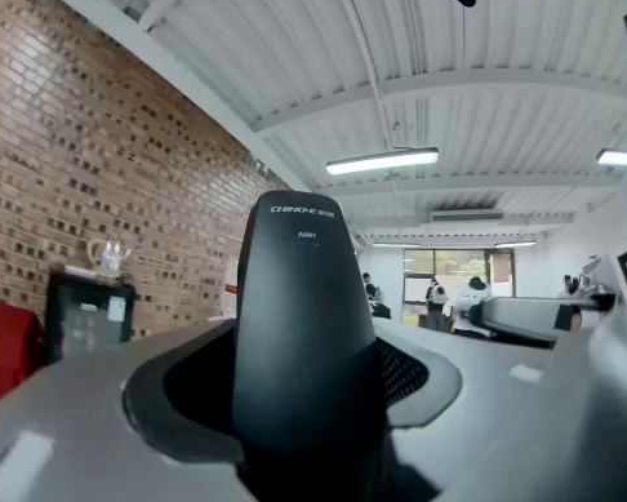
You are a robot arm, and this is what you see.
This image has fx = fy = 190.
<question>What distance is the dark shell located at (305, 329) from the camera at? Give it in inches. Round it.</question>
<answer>Approximately 3 in.</answer>
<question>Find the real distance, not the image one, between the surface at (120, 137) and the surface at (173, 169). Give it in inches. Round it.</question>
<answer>Approximately 18 in.</answer>
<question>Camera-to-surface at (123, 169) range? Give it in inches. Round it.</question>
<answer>Approximately 35 in.</answer>
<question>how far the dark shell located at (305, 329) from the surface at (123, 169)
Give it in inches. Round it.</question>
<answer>Approximately 63 in.</answer>
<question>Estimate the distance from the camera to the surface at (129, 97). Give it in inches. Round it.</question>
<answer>Approximately 31 in.</answer>
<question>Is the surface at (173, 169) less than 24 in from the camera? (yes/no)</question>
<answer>No.</answer>
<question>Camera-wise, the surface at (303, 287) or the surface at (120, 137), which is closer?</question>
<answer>The surface at (303, 287).</answer>
